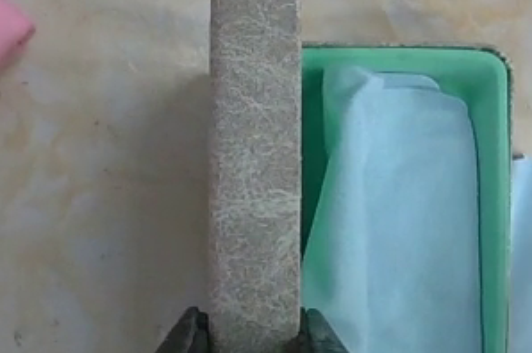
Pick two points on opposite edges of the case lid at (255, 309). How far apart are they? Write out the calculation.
Real size ≈ 1.6 cm
Edge pixels: (209, 309), (299, 309)
Size in the image = 299 - 209 = 90 px
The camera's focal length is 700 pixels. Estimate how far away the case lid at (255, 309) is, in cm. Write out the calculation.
Depth = focal length × real size / size in the image = 700 × 1.6 / 90 = 12.4 cm
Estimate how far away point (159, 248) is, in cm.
20.4
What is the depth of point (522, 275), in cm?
21.7
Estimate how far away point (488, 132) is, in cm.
19.7
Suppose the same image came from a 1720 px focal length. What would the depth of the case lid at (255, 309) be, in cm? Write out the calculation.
Depth = focal length × real size / size in the image = 1720 × 1.6 / 90 = 30.6 cm
